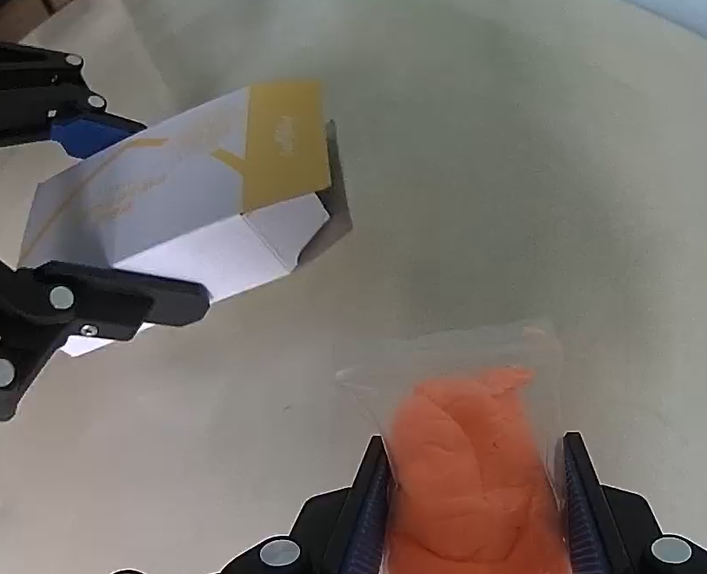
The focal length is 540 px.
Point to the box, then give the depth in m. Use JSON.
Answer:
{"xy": [190, 188], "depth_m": 0.139}

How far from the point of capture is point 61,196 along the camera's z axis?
154 mm

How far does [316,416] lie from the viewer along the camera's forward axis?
159 millimetres

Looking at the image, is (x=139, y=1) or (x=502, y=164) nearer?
(x=502, y=164)

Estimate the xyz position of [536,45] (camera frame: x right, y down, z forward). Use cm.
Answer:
(8.4, -12.1, 23.3)

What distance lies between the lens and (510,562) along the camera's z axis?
0.294 ft

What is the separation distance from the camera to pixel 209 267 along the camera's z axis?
0.493 feet

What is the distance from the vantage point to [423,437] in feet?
0.350

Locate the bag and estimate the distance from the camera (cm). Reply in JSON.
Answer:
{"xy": [476, 494], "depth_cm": 9.7}

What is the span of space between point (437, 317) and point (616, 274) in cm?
5.9

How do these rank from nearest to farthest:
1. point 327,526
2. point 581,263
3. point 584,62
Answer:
point 327,526, point 581,263, point 584,62

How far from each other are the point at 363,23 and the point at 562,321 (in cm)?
21.7

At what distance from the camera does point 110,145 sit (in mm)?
167

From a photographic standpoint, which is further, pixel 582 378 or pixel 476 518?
pixel 582 378

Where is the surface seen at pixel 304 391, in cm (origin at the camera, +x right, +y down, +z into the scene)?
(-1.6, 3.2, 16.5)

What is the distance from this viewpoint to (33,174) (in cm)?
30.8

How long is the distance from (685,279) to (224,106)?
0.501ft

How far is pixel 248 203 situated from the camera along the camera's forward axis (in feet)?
0.436

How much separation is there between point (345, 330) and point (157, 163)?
0.258 feet
